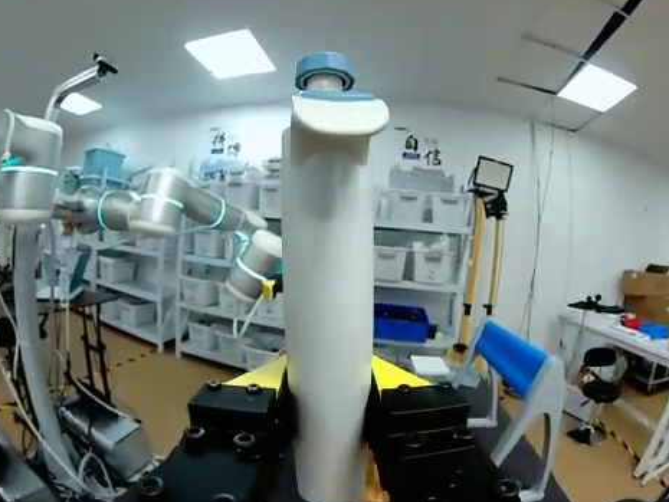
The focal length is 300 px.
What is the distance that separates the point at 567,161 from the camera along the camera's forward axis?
7.730 feet

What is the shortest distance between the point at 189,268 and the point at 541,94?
148.19 inches

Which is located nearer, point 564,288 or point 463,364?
point 463,364

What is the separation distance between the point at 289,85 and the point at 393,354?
2594 mm

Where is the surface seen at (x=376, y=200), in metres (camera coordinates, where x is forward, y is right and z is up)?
(2.189, 0.305, 0.368)

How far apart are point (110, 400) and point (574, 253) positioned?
13.094 feet

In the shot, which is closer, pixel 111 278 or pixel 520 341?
pixel 520 341

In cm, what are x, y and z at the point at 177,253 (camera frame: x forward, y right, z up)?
(243.4, -138.4, -2.7)

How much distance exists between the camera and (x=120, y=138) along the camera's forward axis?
325.6 centimetres

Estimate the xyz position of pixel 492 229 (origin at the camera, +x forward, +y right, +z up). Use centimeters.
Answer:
(244.8, 141.2, 19.0)

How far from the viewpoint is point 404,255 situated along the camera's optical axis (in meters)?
2.01

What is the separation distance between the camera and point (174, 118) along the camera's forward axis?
3.08m

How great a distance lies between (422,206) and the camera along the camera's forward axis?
6.961 feet

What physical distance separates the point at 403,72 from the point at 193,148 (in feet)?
7.68

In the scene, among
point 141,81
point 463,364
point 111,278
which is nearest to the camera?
point 463,364

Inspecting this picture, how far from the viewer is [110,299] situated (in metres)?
1.36

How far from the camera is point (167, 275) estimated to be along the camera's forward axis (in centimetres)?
286.7

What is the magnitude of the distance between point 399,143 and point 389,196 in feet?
2.60

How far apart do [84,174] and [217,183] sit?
2049 millimetres

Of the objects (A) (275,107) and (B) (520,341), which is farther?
(A) (275,107)

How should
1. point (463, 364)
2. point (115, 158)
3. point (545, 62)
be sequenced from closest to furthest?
1. point (463, 364)
2. point (545, 62)
3. point (115, 158)

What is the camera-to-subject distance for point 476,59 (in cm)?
176.4

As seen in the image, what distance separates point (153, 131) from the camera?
10.270 feet
